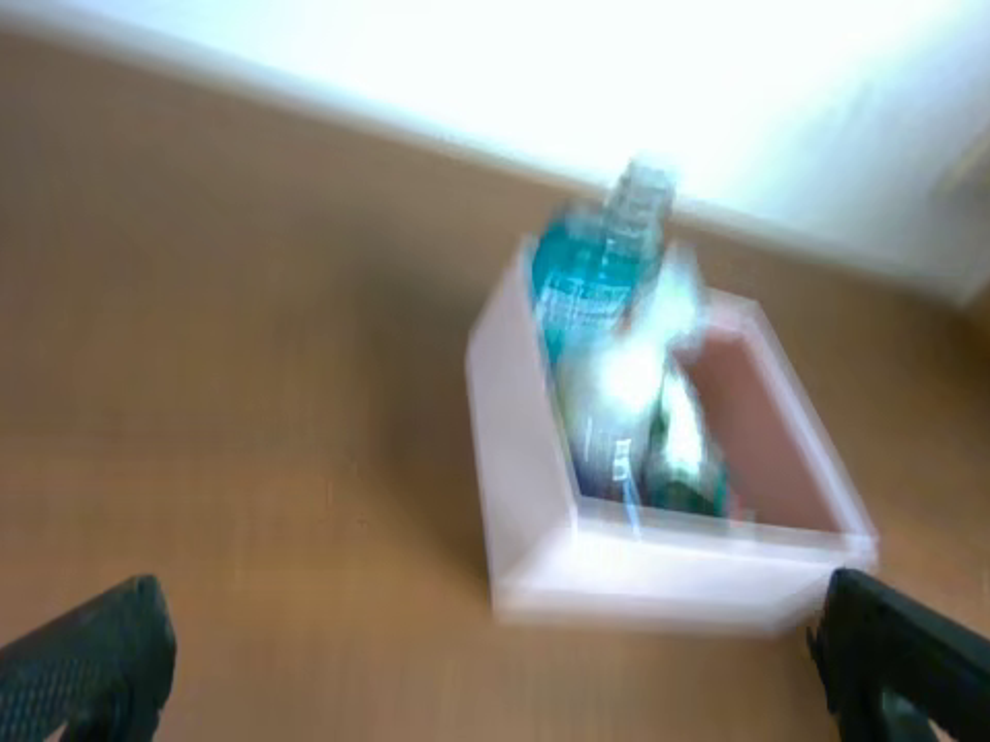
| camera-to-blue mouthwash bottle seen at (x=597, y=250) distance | 378 mm |
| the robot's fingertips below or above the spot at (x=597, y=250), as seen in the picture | below |
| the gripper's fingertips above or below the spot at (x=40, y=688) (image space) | above |
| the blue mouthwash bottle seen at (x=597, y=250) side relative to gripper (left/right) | right |
